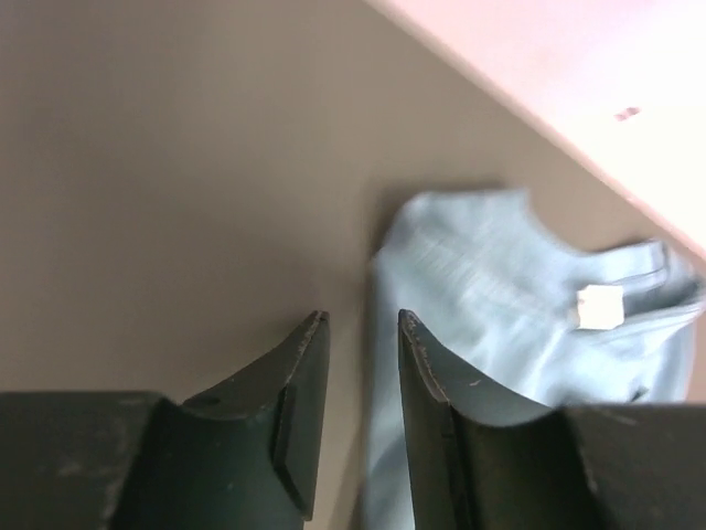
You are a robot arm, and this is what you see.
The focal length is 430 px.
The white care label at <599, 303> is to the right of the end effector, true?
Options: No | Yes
Yes
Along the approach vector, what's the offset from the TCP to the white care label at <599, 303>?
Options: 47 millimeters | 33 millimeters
47 millimeters
